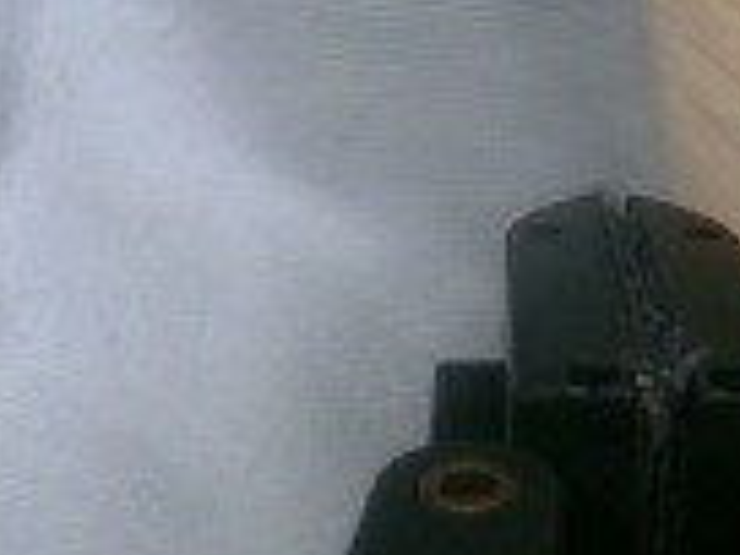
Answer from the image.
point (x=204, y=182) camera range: 0.118 metres
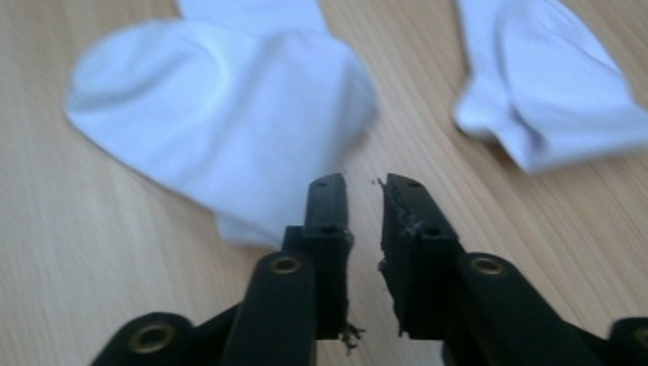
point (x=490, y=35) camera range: 0.221 metres
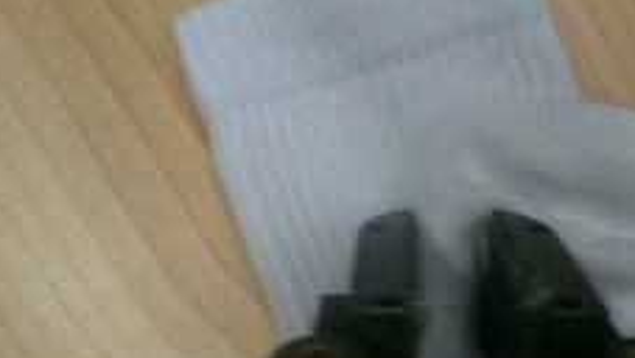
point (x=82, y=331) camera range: 0.115 metres
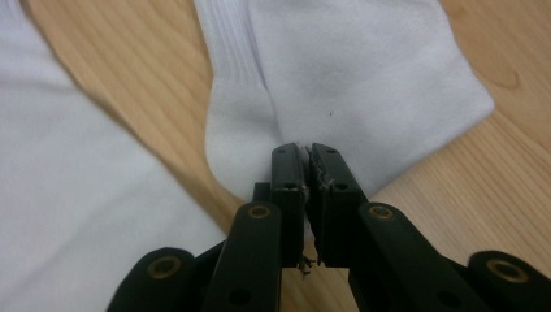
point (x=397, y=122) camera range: 0.101 metres
